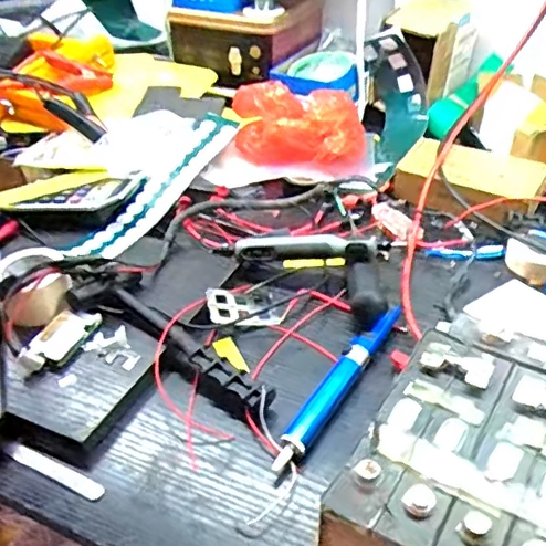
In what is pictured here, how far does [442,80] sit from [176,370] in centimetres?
52.3

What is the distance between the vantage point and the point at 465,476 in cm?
32.5

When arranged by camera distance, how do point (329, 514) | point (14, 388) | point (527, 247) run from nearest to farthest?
point (329, 514) < point (14, 388) < point (527, 247)

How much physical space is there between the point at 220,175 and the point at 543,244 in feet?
1.25

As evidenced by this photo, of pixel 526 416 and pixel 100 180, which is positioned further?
pixel 100 180

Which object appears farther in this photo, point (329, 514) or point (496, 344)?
point (496, 344)

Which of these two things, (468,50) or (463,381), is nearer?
(463,381)

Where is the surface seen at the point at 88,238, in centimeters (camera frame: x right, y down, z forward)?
(-19.5, -3.7, 67.6)

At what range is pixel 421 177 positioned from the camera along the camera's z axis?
69.3 centimetres

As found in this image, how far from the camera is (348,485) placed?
318mm

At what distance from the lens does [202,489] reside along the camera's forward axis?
1.445 feet

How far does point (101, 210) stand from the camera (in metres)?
0.68

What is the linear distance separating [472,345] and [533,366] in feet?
0.12

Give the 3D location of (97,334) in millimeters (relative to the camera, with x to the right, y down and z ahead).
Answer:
(-148, 52, 540)

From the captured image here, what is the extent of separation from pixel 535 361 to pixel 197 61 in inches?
28.14

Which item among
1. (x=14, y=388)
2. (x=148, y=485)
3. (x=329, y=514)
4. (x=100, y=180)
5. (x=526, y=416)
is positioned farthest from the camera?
(x=100, y=180)

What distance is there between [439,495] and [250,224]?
0.43 m

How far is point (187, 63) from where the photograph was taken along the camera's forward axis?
94.5cm

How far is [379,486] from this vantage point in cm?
31.8

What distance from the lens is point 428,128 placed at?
80.4cm

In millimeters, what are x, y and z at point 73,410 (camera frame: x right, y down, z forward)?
(-149, 103, 478)

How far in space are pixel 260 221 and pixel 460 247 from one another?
0.736 ft

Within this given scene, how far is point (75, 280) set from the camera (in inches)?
22.02
